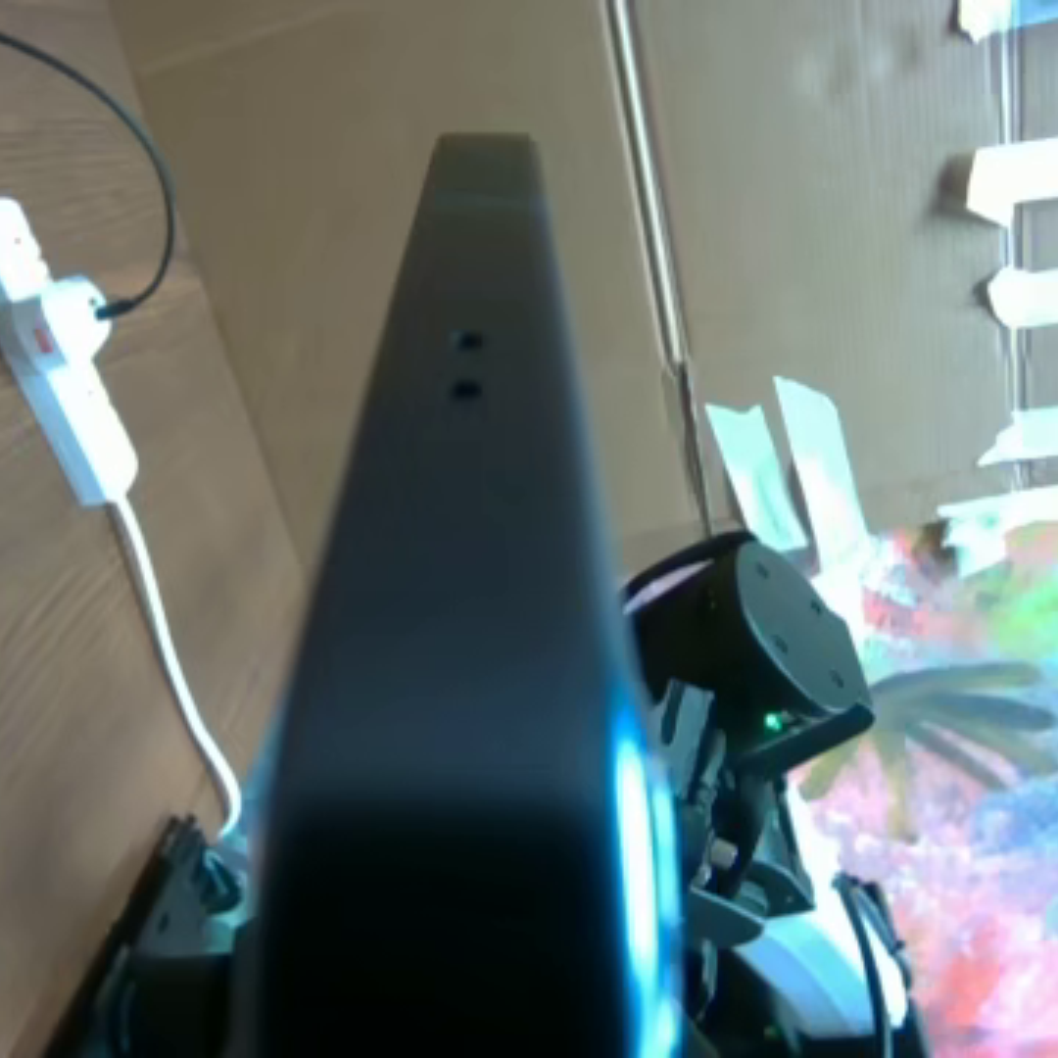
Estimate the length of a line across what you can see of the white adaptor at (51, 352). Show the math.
Physical span ≈ 6.8 cm
Endpoints: (14, 372), (108, 322)
Apparent span = √((108 - 14)² + (372 - 322)²) = 106 px
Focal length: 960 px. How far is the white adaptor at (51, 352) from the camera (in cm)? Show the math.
Depth = focal length · physical span / apparent span = 960 · 6.8 / 106 = 61.6 cm
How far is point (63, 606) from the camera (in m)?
0.62
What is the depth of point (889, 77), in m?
0.81
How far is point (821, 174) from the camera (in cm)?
84.7
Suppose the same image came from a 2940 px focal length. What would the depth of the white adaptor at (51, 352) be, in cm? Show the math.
Depth = focal length · physical span / apparent span = 2940 · 6.8 / 106 = 188.6 cm
